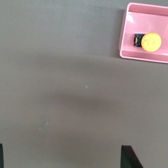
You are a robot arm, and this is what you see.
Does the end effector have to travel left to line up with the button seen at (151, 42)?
no
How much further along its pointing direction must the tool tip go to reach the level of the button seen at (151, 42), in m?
0.241
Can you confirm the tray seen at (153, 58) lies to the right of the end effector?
yes
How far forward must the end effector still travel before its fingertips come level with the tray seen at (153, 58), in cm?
27.7
